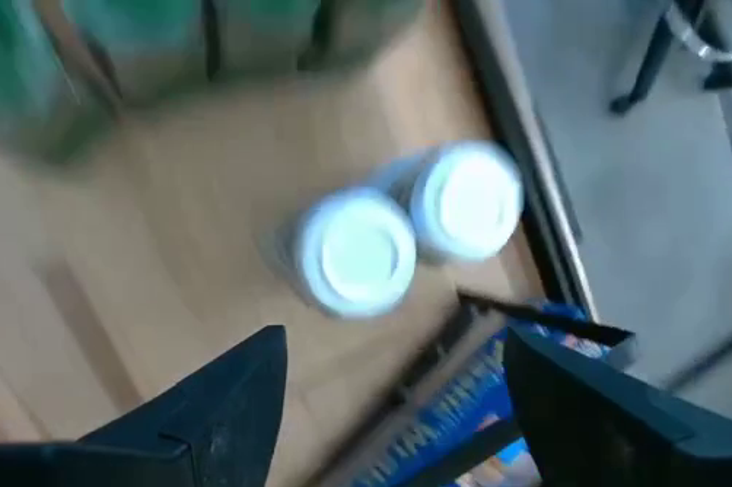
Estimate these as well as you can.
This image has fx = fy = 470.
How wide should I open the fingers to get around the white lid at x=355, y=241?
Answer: Around 4.5 centimeters
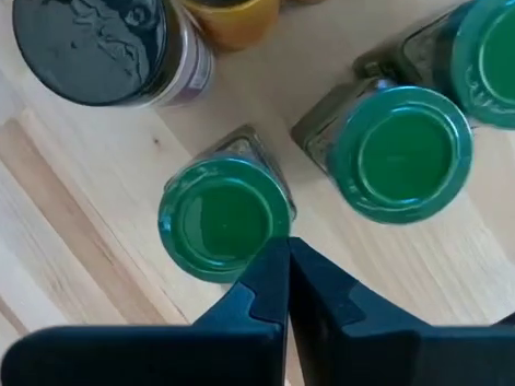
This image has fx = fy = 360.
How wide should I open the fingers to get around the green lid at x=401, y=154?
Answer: Around 4.2 centimeters
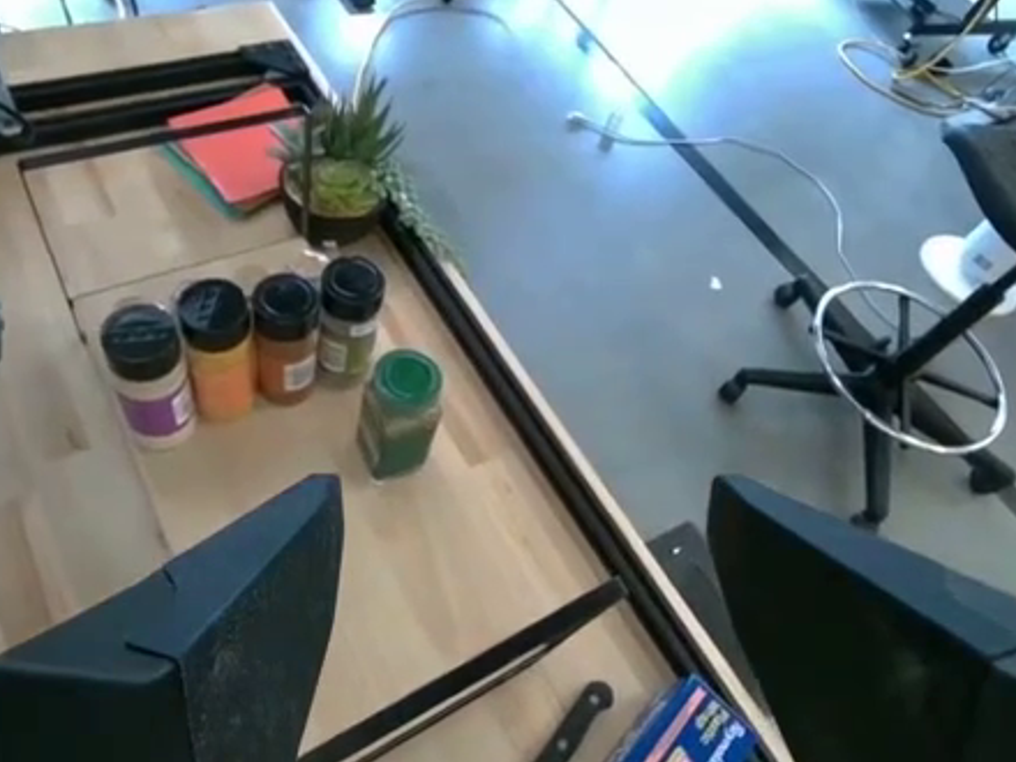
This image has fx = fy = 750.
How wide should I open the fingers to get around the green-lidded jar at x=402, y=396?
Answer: Around 5.2 centimeters
